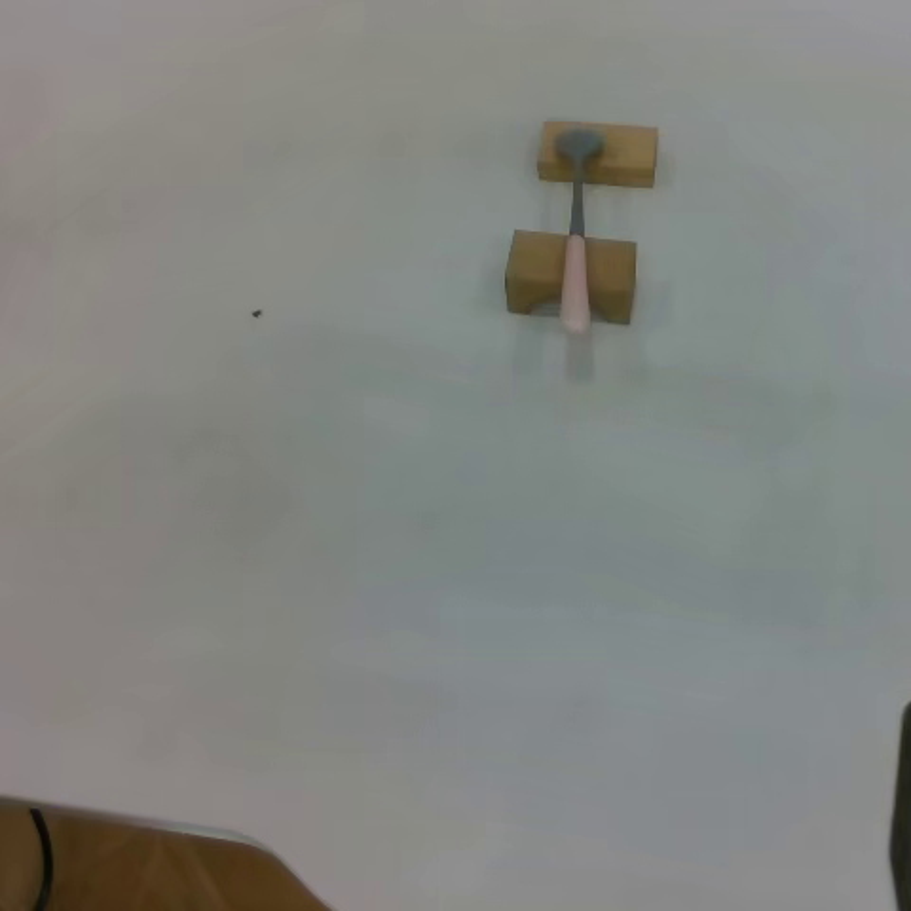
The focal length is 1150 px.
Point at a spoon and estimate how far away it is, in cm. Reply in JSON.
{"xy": [579, 143], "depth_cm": 50.5}
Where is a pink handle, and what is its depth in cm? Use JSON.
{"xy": [576, 298], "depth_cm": 46.1}
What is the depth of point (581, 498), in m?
0.440
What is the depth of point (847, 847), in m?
0.382
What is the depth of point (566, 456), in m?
0.449
